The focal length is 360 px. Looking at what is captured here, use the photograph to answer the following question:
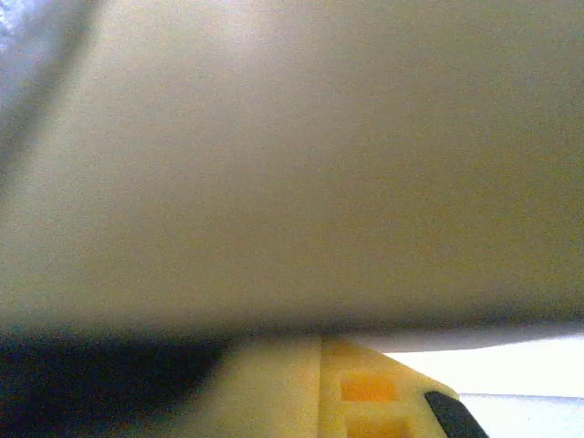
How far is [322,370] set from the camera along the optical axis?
70mm

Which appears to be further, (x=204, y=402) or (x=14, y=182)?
(x=14, y=182)

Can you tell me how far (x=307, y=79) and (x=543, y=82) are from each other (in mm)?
89

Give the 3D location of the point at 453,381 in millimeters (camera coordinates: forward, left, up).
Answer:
(116, -51, -53)

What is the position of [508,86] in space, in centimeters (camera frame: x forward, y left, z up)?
(13.3, -7.9, 5.0)

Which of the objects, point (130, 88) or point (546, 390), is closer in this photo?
point (546, 390)

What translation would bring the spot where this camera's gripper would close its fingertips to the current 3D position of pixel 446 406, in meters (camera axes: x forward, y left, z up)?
(-0.036, -0.023, 0.005)

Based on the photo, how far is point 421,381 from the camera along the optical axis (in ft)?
0.213

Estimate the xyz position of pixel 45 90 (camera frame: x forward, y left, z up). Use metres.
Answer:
(0.162, 0.115, 0.059)

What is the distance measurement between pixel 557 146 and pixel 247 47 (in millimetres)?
125

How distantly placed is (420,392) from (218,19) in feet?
0.530

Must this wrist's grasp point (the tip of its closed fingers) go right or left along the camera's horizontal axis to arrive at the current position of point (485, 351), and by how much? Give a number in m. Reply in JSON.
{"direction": "right", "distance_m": 0.061}

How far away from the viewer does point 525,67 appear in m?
0.134

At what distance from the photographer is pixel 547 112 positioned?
12.9cm

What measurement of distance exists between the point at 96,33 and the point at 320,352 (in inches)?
6.87

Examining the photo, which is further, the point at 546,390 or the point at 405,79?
the point at 405,79

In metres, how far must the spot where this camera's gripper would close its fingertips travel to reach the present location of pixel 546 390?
0.083

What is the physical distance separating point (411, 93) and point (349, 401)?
0.113 meters

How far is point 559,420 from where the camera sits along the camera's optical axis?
4.35 inches

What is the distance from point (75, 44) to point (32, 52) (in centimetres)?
2.2

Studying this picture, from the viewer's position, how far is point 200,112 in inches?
5.82

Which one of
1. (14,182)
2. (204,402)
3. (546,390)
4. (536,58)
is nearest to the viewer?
(204,402)

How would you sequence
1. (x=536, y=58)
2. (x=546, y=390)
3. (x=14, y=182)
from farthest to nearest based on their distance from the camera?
(x=14, y=182), (x=536, y=58), (x=546, y=390)

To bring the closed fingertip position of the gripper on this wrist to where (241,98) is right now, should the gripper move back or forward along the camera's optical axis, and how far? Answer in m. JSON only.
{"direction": "forward", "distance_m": 0.054}

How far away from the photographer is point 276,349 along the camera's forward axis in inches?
3.18

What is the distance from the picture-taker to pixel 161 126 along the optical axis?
0.149m

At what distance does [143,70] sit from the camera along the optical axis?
0.157m
